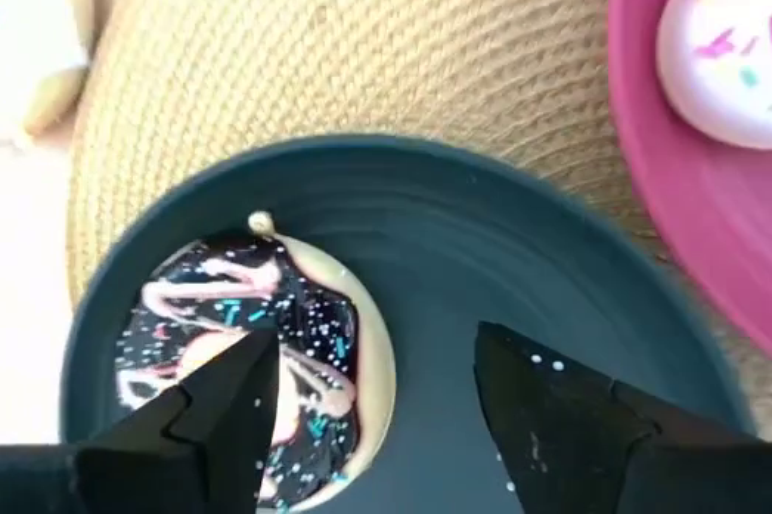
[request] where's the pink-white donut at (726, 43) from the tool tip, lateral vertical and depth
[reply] 0.086 meters to the right, 0.064 meters up, 0.029 meters forward
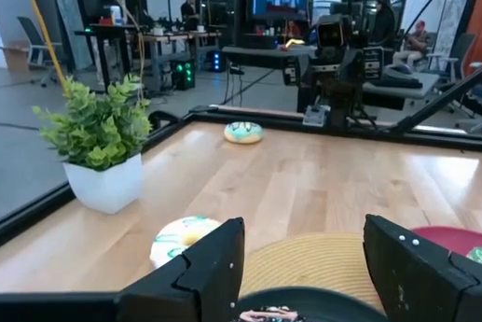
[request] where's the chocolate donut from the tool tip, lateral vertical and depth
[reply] 0.011 meters to the left, 0.132 meters down, 0.081 meters forward
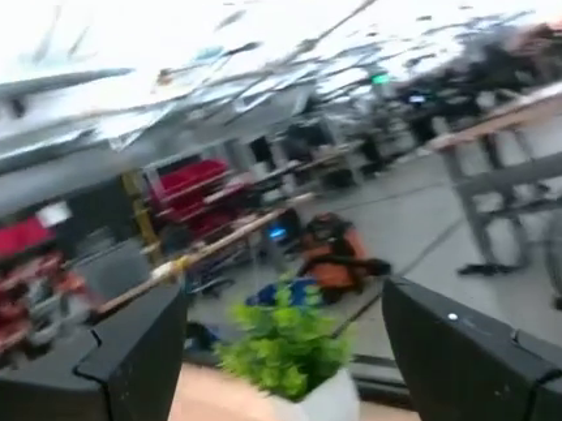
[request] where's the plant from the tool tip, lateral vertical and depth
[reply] 0.029 meters to the right, 0.198 meters down, 0.226 meters forward
